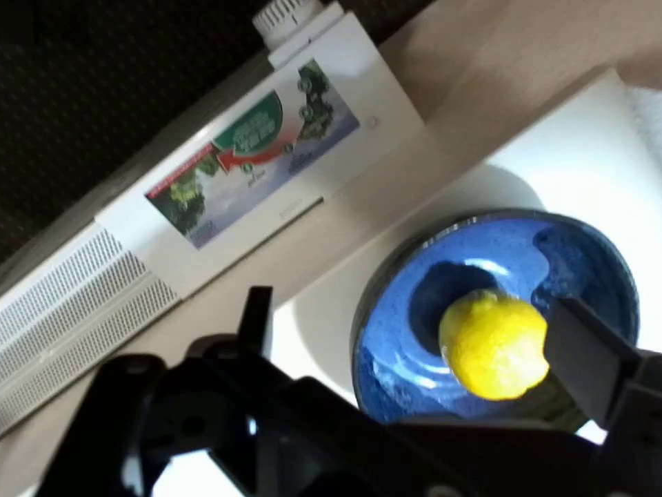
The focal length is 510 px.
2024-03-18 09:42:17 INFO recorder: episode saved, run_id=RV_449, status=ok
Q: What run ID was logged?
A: The logged run ID is RV_449.
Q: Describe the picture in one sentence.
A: A black gripper reaches over a blue bowl holding a lemon on a white surface, beside a white radiator with a colourful picture on it.
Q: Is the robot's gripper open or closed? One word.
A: Open
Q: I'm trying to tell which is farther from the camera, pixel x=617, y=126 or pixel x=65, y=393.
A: Pixel x=65, y=393
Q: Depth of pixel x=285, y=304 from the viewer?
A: 347 millimeters
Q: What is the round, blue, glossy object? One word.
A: Bowl
